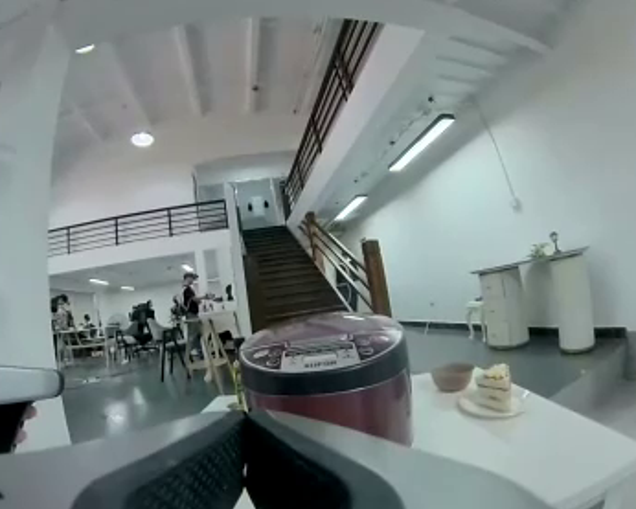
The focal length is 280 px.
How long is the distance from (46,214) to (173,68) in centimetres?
640.7

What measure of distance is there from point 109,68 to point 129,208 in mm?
3607

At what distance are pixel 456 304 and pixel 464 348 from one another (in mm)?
1055

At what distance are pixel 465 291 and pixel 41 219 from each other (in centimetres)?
419.1

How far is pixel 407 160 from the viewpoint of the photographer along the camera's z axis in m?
3.472

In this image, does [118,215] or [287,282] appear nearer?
[287,282]

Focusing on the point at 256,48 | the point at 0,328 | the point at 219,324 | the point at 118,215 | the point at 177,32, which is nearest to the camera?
the point at 0,328

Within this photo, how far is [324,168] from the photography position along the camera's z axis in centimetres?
413.3

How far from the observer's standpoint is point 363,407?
0.287 meters

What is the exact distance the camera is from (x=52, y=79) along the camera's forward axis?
88.2 cm

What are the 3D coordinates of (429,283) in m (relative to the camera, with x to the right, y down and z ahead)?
(1.704, 0.428, 4.250)

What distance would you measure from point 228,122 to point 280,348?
8538 mm

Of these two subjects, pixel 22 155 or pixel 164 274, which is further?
pixel 164 274

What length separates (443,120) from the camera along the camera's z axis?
267.5cm

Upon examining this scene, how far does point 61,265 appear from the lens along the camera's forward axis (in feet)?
17.388

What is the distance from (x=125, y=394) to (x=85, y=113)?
701.1 centimetres

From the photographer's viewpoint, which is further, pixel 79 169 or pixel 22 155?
pixel 79 169

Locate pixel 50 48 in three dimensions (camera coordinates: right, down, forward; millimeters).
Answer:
(-1281, -1130, 829)

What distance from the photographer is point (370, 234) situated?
18.847 feet

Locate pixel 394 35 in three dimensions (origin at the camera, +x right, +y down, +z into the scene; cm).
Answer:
(69.4, -175.5, 199.6)

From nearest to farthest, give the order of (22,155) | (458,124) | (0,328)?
(0,328)
(22,155)
(458,124)

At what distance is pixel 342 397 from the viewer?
0.930 ft

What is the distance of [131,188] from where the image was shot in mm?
6451
